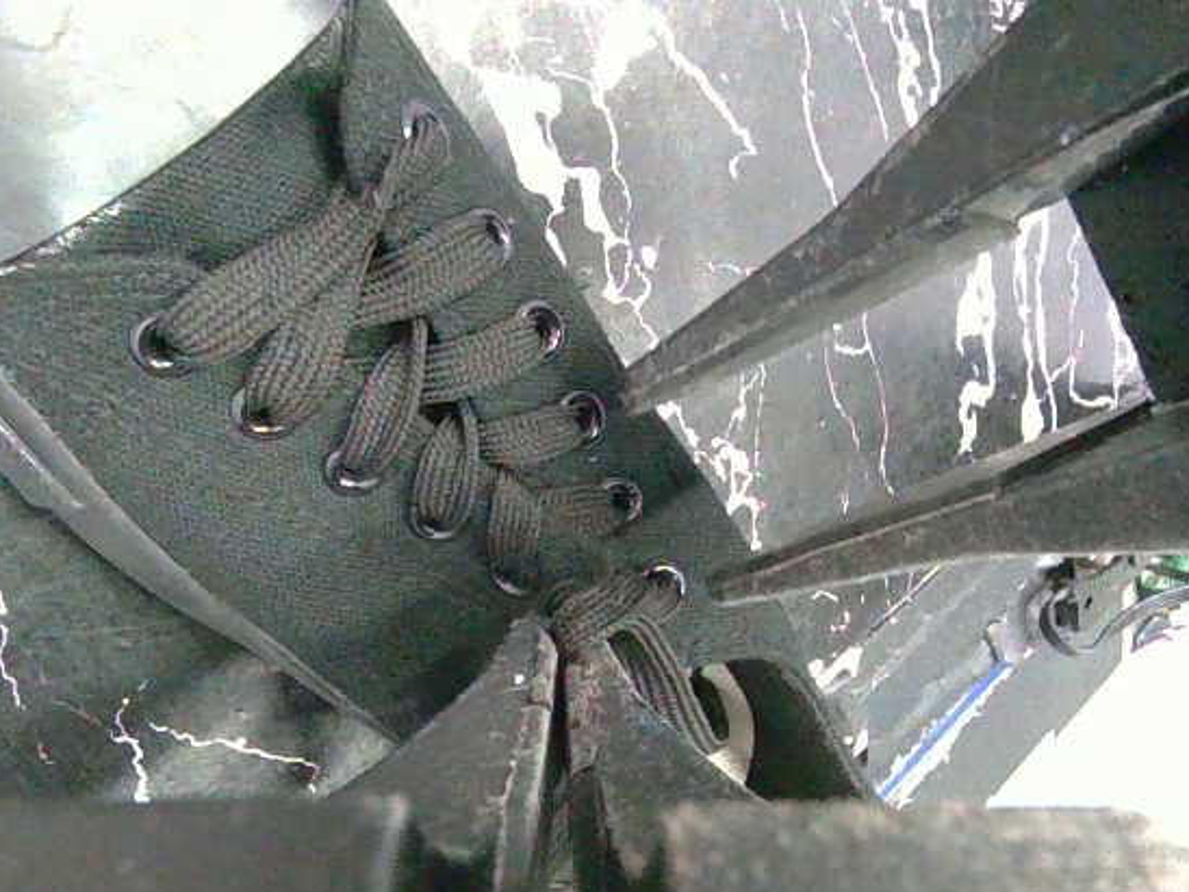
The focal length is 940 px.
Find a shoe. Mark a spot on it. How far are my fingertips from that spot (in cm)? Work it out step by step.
Where the fingertips would meet: pixel (558, 642), depth ≈ 14.9 cm
Shoe: pixel (280, 370), depth ≈ 13.1 cm
Ahead = object depth - fingertip depth = 13.1 - 14.9 = -1.8 cm
Right of the fingertips ≈ -3.8 cm
Down from the fingertips ≈ -4.0 cm
Straight-line distance = sqrt(ahead^2 + right^2 + down^2) = sqrt((-1.8)^2 + (-3.8)^2 + (-4.0)^2) = 5.8 cm
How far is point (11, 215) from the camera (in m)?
0.11
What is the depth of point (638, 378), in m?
0.14
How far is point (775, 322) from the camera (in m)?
0.12
